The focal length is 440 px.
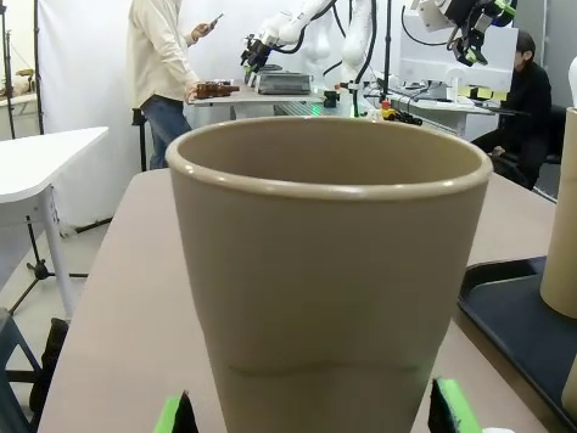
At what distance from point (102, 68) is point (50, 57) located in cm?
32.6

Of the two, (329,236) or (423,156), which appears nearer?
(329,236)

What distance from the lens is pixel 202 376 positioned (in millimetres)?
252

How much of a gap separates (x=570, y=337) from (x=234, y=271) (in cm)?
29.1

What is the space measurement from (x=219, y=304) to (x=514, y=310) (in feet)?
0.94

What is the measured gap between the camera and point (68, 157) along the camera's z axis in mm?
843

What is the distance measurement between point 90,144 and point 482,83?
1.93 m

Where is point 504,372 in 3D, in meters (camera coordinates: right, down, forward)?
(0.136, 0.097, 0.243)

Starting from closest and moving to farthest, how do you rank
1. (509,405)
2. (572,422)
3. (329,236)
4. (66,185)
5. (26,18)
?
(329,236)
(572,422)
(509,405)
(66,185)
(26,18)

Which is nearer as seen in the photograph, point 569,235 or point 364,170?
point 364,170

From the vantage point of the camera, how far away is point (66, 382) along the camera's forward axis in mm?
240

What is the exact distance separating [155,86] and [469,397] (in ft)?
7.12

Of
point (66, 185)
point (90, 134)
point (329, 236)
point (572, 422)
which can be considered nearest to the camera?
point (329, 236)

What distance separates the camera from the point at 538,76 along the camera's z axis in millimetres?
2326

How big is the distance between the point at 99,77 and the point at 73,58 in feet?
0.64

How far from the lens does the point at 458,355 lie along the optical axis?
0.27 meters

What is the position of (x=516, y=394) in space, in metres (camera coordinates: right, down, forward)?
(0.138, 0.107, 0.227)

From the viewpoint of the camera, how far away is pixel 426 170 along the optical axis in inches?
4.70

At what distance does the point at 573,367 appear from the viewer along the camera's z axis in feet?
0.68

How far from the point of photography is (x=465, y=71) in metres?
2.09

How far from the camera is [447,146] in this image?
0.372 feet

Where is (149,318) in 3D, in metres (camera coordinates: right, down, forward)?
(-0.103, 0.073, 0.308)

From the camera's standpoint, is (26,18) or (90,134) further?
(26,18)
